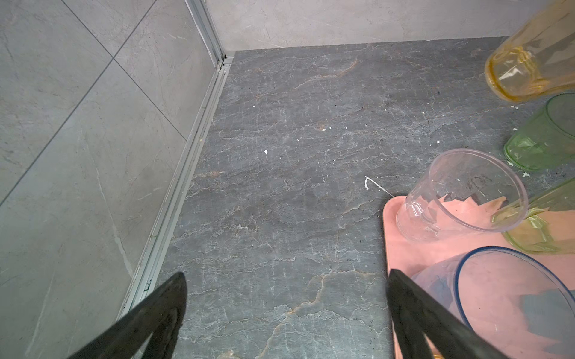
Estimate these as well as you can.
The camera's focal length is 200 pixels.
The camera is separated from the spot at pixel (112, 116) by 33.5 cm.
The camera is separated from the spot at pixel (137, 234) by 39.4 cm.
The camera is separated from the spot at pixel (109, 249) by 34.5 cm.
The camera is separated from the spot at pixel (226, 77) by 54.2 cm.
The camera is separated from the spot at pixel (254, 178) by 39.7 cm.
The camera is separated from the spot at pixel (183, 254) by 35.0 cm.
